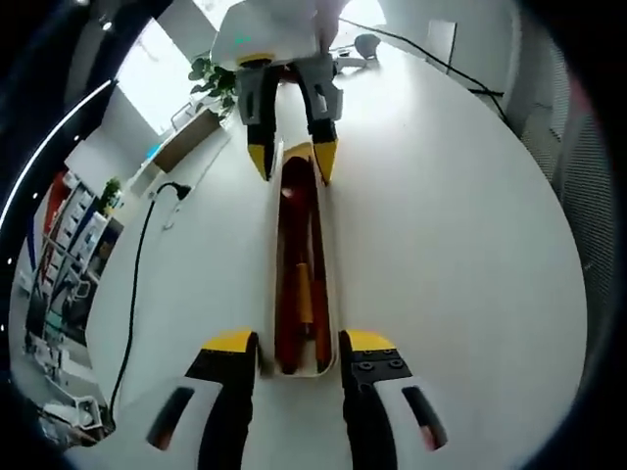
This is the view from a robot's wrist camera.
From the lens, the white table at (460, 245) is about 12.1 cm away.
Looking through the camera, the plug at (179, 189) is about 37.9 cm away.
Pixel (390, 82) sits 32.5 cm from the camera.
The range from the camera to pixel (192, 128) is 62.2 cm.
